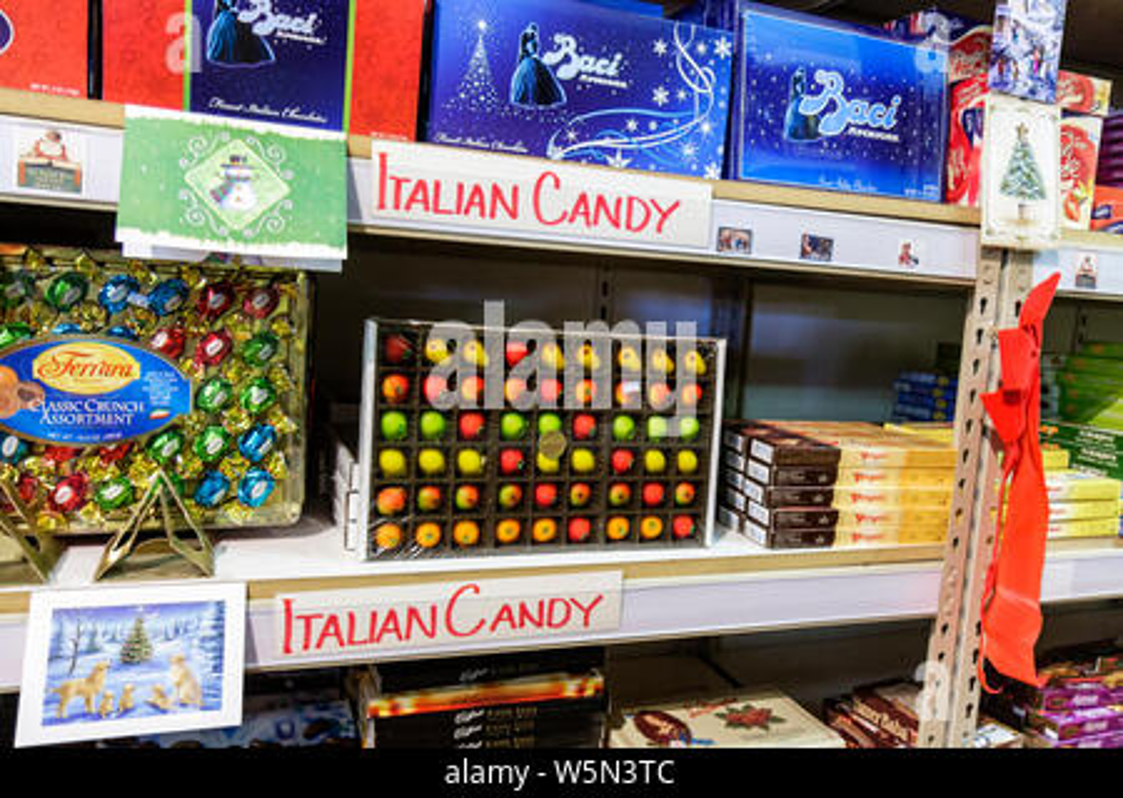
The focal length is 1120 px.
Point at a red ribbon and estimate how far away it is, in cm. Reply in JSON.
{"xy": [1019, 499], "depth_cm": 102.1}
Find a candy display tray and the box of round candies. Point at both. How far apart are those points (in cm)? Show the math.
Candy display tray: at (532, 450), depth ~ 94.5 cm
Box of round candies: at (535, 440), depth ~ 94.6 cm
Gap across the image ~ 0.9 cm
Depth gap = 94.6 - 94.5 = 0.1 cm
Distance = sqrt(gap across the image**2 + depth gap**2) = sqrt(0.9**2 + 0.1**2) = 0.9 cm
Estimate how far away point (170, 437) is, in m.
0.90
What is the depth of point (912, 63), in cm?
103.4
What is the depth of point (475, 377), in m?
0.92
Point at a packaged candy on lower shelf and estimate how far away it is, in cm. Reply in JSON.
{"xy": [485, 701], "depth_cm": 97.8}
